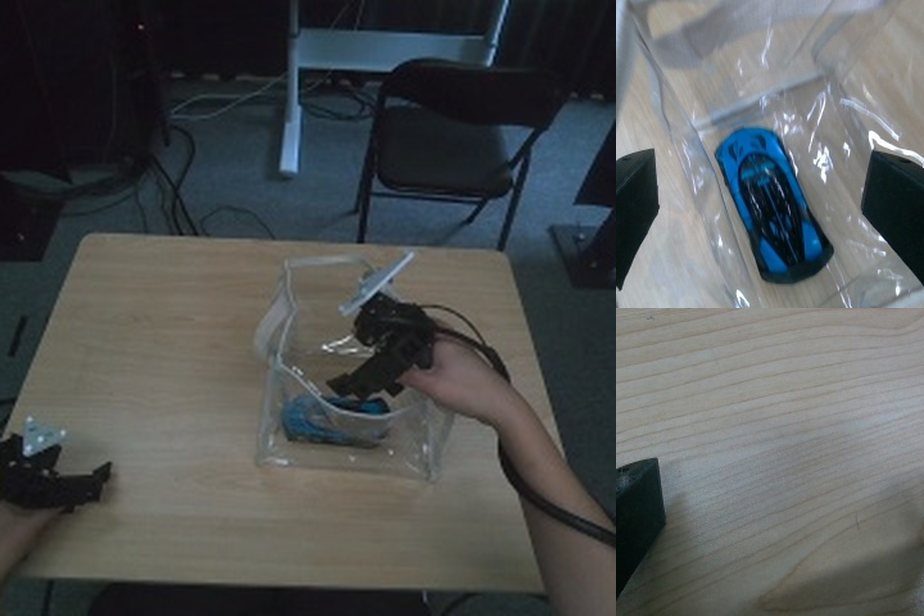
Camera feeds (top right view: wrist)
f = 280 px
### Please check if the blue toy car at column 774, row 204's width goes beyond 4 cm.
yes

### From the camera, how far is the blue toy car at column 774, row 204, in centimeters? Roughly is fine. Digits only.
26

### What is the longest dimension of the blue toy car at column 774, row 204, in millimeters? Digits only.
149

